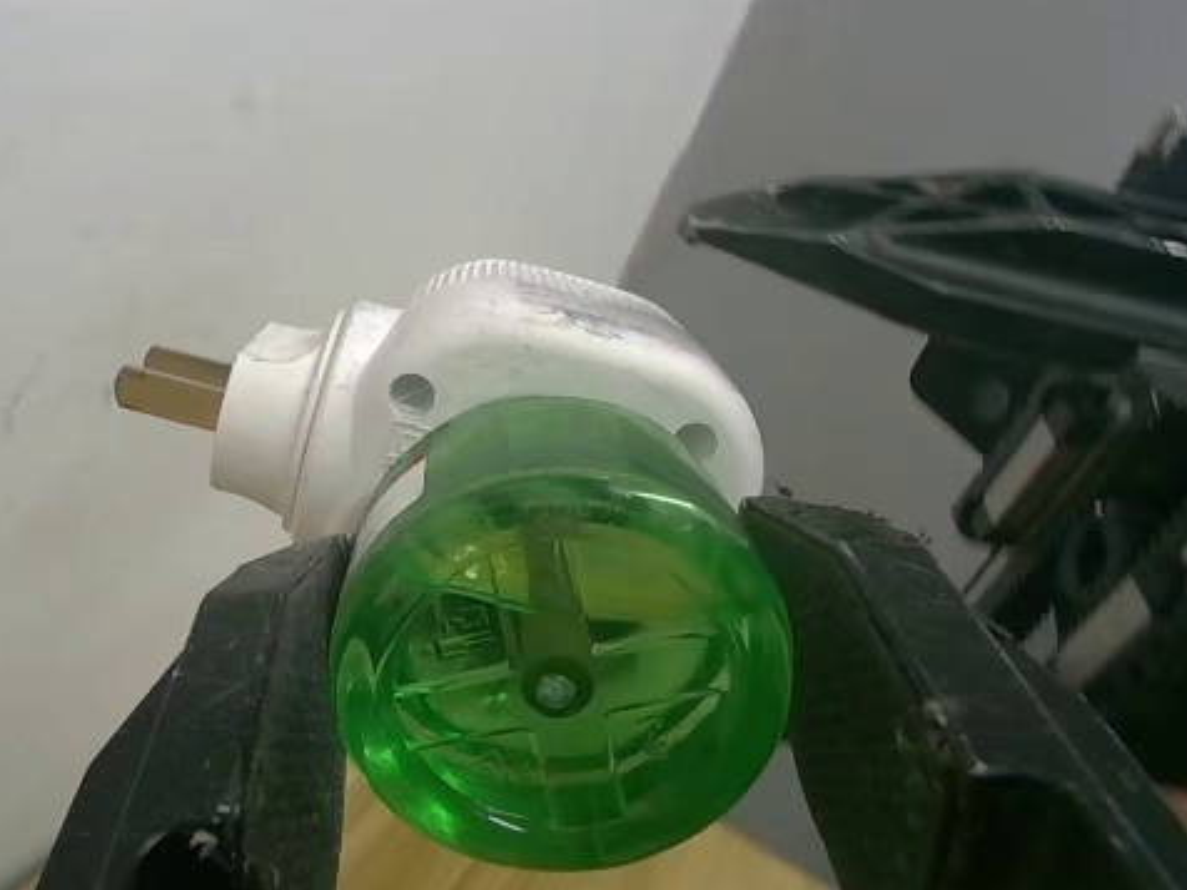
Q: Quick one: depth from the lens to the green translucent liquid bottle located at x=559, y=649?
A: Depth: 8.8 centimeters.
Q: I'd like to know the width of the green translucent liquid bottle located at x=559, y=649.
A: The green translucent liquid bottle located at x=559, y=649: about 4.0 centimeters.
